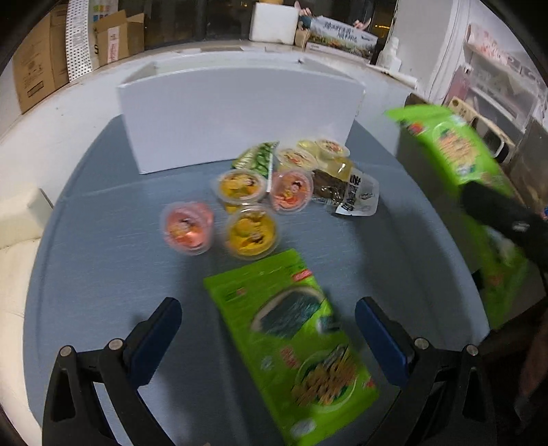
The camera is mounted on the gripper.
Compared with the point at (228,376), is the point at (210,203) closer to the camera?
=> no
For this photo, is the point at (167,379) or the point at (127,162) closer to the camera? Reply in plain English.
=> Between the point at (167,379) and the point at (127,162), the lens is nearest to the point at (167,379).
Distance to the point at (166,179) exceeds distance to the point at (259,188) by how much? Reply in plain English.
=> The depth of the point at (166,179) exceeds that of the point at (259,188) by 1.4 inches.
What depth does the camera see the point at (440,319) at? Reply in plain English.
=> Judging by eye, the point at (440,319) is 6.1 inches from the camera.
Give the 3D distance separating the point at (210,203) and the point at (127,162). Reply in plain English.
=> The vector from the point at (210,203) to the point at (127,162) has a length of 6.3 inches.
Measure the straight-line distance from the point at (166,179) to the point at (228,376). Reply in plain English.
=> The actual distance between the point at (166,179) and the point at (228,376) is close to 8.3 inches.
